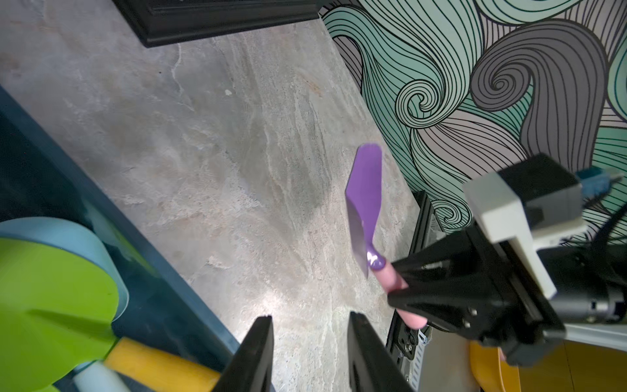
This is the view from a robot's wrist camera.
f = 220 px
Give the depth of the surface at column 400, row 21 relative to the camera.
46 centimetres
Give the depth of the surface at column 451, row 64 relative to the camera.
46 centimetres
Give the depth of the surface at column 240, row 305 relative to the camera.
23 centimetres
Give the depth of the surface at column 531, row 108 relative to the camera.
44 centimetres
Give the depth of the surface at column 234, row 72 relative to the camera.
28 centimetres
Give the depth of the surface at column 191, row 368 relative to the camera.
17 centimetres
